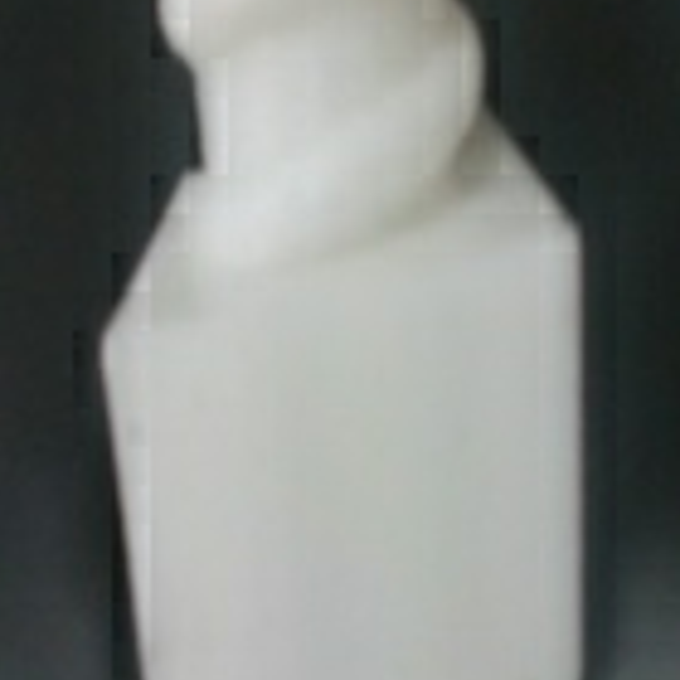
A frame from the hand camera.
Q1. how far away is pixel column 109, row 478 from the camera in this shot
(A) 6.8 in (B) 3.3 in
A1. B

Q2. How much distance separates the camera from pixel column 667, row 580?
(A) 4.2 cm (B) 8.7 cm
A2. B

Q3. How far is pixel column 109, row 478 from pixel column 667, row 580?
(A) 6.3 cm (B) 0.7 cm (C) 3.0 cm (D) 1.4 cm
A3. A

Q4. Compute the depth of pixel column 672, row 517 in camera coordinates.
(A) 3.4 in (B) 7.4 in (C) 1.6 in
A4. A

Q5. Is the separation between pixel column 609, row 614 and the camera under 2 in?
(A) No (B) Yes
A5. A

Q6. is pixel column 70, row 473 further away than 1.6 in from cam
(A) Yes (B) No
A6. A

